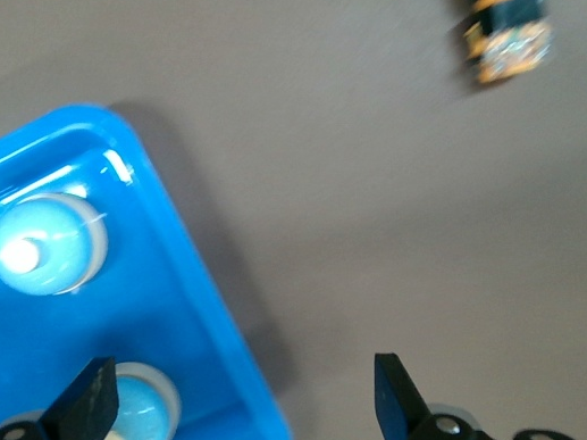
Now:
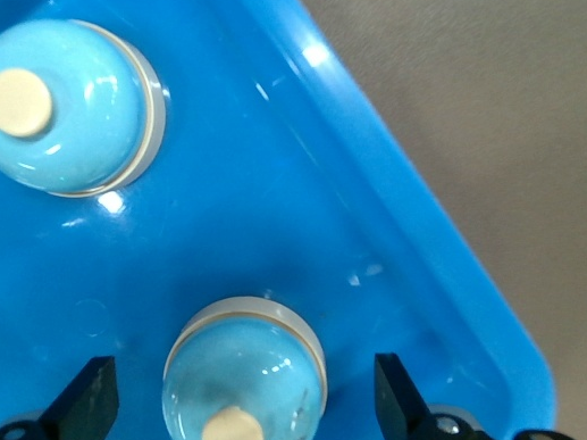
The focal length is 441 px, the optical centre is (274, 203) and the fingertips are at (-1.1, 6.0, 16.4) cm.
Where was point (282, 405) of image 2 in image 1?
[140, 432]
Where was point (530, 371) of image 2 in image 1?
out of view
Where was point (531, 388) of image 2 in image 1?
out of view
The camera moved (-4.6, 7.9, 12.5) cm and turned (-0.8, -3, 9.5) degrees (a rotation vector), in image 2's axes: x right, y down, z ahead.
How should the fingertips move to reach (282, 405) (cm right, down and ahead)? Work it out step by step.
Same point in image 1: (140, 432)
Lens distortion: small
Corrected for the turn = (140, 432) rotated by (0.8, 3, -9.5) degrees = (204, 438)
Shift in x = 204 − 282 = -78 px
Pixels from centre = 204 − 274 = -70 px
Depth = (focal length × move right − pixels from centre × move ahead) ÷ shift = (441 × (-4.6) − (-70) × 12.5) ÷ (-78) = (-2028.6 − (-875)) ÷ (-78) = -1153.6 ÷ (-78) = 14.8 cm
Right of the camera = (x − centre x) × depth ÷ focal length = (282 − 274) × 14.8 ÷ 441 = 0.3 cm
Down from the camera = (y − centre y) × depth ÷ focal length = (405 − 203) × 14.8 ÷ 441 = 6.8 cm
From the fingertips = (right, down, depth) − fingertips = (0.3, 6.8, 14.8) − (-1.1, 6.0, 16.4) = (1.4, 0.8, -1.6) cm
Would closing now pinch that exact spot? yes
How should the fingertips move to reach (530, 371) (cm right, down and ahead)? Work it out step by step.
Same point in image 1: out of view, so can't triangulate
Depth ≈ 14.5 cm
Right of the camera ≈ 8.6 cm
Down from the camera ≈ 5.6 cm
From the fingertips = (right, down, depth) − fingertips = (8.6, 5.6, 14.5) − (-1.1, 6.0, 16.4) = (9.7, -0.4, -1.9) cm
Would closing now pinch that exact spot? no
